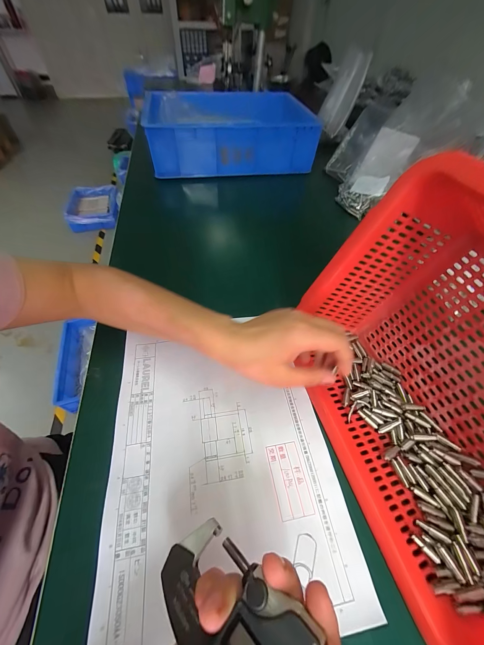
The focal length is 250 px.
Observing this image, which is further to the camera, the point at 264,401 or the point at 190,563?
the point at 264,401

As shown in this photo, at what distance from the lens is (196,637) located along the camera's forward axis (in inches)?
5.47

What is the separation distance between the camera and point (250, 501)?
0.740ft

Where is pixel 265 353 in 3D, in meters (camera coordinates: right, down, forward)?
(0.021, 0.028, 0.221)

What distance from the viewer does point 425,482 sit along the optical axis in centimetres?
22.7

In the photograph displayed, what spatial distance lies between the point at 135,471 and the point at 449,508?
0.914 feet

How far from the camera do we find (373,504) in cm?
21.8

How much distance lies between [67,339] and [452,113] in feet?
4.33

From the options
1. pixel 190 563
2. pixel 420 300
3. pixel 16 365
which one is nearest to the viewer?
pixel 190 563

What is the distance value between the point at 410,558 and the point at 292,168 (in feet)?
2.31

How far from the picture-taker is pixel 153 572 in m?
0.20

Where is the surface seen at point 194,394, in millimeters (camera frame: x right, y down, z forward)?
(-54, 82, 285)

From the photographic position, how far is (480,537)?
200 millimetres

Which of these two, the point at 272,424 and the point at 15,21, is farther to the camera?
the point at 15,21

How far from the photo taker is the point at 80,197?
1.55 metres

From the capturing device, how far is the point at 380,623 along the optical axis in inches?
7.15

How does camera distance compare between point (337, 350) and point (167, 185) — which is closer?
point (337, 350)

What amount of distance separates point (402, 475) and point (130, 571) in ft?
0.80

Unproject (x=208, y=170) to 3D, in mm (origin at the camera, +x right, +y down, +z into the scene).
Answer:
(-79, -355, 585)

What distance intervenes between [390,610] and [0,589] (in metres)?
0.32

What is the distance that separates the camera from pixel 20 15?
1.52 metres

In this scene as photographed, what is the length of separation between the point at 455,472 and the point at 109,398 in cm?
35.6

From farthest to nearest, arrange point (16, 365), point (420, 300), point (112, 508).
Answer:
point (16, 365)
point (420, 300)
point (112, 508)
